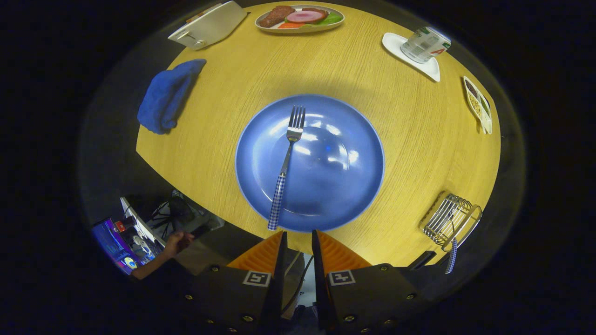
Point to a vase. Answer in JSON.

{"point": null}

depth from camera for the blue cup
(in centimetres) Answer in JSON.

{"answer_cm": null}

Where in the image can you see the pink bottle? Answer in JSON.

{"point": null}

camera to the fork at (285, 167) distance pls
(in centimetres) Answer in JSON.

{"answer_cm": 20.2}

